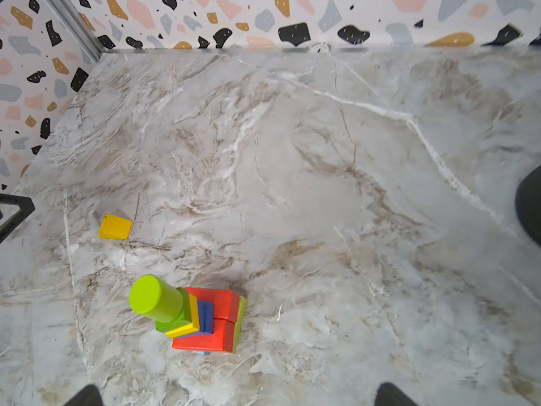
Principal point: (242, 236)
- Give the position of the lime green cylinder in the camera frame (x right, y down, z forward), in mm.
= (-64, 43, 214)
